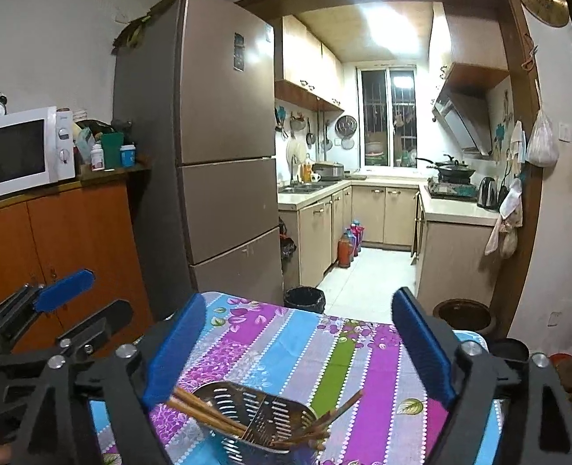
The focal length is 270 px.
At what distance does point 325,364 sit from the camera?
487 mm

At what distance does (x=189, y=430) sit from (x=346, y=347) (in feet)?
1.16

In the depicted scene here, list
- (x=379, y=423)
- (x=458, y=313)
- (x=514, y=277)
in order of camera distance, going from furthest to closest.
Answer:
(x=458, y=313)
(x=514, y=277)
(x=379, y=423)

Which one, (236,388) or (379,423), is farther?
(379,423)

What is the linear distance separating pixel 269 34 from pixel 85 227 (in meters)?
1.16

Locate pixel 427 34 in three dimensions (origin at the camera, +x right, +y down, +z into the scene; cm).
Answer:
(131.8, -188.0, 181.6)

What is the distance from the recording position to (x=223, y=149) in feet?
3.17

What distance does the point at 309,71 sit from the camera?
2.08 m

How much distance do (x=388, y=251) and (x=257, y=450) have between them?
117.75 inches

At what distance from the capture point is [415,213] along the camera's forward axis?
8.875 ft

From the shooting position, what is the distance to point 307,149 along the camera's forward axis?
310.6cm

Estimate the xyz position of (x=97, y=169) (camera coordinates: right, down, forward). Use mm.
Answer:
(-635, -205, 739)

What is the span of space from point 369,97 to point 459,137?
1.47 metres

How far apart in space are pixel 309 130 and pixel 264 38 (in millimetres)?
2109

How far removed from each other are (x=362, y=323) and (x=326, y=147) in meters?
3.08

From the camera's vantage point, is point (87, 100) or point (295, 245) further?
point (295, 245)

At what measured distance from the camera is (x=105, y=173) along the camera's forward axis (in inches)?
29.97

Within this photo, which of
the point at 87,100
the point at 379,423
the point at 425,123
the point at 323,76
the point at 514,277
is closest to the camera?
the point at 379,423

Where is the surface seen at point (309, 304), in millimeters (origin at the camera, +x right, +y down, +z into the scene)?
(149, 459, 1696)

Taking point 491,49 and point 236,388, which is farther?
point 491,49

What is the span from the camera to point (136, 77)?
89.3 cm

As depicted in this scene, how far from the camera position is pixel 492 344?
41.52 inches

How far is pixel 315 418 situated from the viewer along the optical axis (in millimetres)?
242
